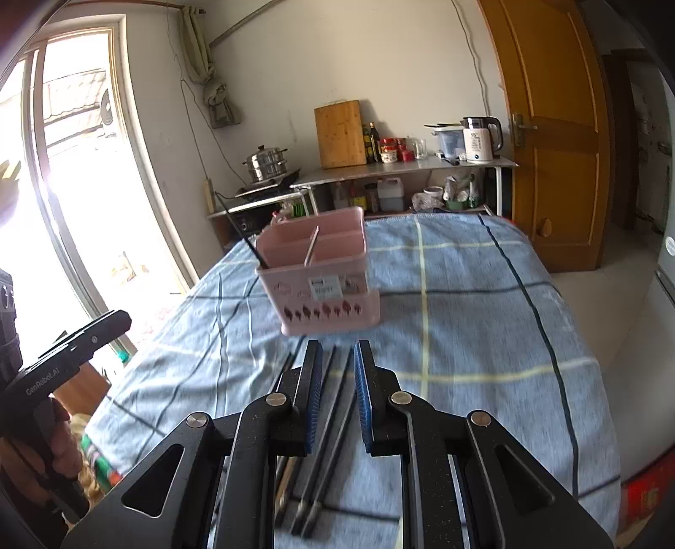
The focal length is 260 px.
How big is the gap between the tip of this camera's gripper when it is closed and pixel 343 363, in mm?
189

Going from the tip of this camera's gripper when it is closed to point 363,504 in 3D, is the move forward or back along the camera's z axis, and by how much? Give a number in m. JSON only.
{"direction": "forward", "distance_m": 0.032}

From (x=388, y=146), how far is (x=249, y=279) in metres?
1.304

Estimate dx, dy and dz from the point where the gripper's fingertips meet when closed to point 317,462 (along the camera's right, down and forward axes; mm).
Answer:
(-19, 135, 78)

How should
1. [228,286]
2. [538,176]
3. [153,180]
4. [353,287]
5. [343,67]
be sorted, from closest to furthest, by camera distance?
1. [353,287]
2. [228,286]
3. [538,176]
4. [153,180]
5. [343,67]

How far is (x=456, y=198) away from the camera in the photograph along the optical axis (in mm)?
1423

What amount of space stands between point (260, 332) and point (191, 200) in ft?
4.653

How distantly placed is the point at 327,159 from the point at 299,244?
4.761ft

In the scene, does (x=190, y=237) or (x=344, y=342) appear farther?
(x=190, y=237)

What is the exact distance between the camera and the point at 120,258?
303.0cm

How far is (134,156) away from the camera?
1.023 meters

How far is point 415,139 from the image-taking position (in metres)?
1.406

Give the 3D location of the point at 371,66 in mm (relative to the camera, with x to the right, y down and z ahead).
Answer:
(226, -1366, 1194)

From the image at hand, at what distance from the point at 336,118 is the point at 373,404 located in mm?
1729

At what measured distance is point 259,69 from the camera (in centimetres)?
132.2

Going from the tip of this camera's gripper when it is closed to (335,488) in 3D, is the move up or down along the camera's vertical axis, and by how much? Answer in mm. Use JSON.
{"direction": "down", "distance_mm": 147}

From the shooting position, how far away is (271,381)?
1.008 feet

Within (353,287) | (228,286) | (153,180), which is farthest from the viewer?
(153,180)

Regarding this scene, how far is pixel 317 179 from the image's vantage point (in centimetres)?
136.9

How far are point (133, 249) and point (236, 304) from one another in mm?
3761

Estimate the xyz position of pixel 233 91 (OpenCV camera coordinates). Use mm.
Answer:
(-761, -1439, 1433)

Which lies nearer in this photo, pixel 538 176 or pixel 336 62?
pixel 538 176

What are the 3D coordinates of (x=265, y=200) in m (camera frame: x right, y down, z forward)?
(-0.393, -0.469, 1.376)

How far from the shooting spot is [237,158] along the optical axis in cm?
172.7

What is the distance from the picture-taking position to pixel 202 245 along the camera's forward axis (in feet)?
4.992

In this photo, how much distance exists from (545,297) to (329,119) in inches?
63.48

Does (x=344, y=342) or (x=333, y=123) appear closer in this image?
(x=344, y=342)
